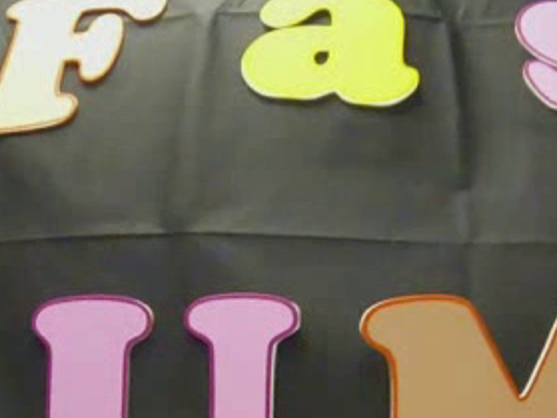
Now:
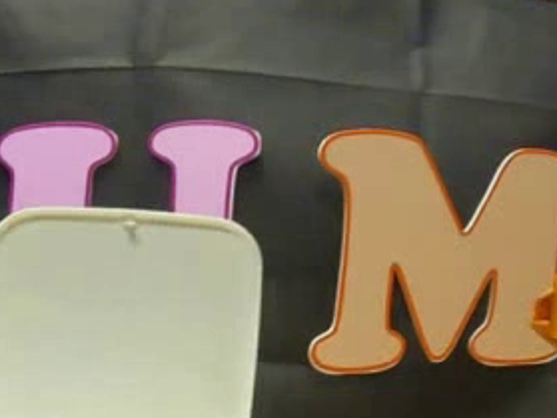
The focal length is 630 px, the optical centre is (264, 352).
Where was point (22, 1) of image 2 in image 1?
[51, 154]
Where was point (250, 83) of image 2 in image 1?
[287, 246]
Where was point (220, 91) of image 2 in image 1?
[256, 256]
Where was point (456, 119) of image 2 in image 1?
[505, 268]
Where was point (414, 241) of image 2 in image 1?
[467, 412]
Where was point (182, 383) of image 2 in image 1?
out of view
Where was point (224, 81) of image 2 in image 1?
[260, 245]
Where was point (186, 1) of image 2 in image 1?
[216, 153]
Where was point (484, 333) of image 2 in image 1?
out of view
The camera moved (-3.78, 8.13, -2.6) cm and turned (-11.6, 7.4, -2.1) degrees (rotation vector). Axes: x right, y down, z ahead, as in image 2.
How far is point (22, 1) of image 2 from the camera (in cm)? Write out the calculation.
Match in image 1: (51, 154)
Lens distortion: too large to triangulate
Depth ≈ 66.8 cm
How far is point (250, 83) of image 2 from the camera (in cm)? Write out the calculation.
Match in image 1: (287, 246)
Lens distortion: too large to triangulate
Depth ≈ 67.3 cm
